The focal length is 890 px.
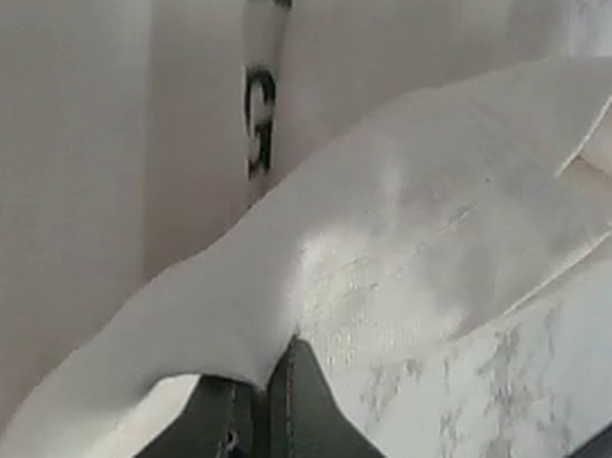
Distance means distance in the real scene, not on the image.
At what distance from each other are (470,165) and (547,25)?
166 mm

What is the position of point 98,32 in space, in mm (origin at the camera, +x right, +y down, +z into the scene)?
(-46, -43, 195)

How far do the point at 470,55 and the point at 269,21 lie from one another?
0.292ft

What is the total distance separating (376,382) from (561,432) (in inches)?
8.45

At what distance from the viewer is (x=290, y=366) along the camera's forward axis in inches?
4.94

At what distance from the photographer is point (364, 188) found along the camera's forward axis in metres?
0.171

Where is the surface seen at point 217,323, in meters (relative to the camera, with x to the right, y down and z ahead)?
(-0.014, 0.015, 0.136)

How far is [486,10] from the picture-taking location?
291mm

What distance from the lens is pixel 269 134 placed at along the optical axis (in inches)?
9.68

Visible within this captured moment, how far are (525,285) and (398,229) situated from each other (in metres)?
0.040

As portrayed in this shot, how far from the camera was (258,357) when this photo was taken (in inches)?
5.02

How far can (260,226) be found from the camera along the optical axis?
151 mm

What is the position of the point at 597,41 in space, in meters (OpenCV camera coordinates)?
(0.117, -0.075, 0.360)

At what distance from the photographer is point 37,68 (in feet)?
0.616

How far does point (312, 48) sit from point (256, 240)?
4.15 inches

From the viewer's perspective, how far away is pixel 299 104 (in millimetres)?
244

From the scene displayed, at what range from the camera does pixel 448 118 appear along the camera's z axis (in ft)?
0.623
